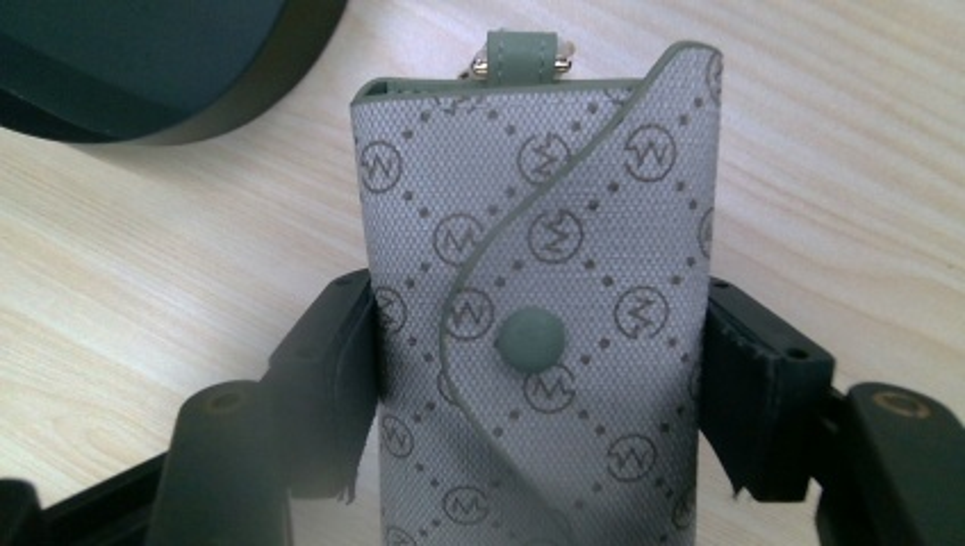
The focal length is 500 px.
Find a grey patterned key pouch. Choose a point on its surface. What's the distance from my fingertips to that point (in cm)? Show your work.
Where the fingertips would meet: at (520, 301), depth ≈ 11.2 cm
Grey patterned key pouch: at (538, 176), depth ≈ 7.4 cm
Ahead = object depth − fingertip depth = 7.4 − 11.2 = -3.8 cm
Right of the fingertips ≈ 0.0 cm
Down from the fingertips ≈ -2.1 cm
Distance = √(ahead² + right² + down²) = √((-3.8)² + 0.0² + (-2.1)²) = 4.3 cm
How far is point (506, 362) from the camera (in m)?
0.08
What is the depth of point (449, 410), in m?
0.08
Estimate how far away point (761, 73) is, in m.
0.15
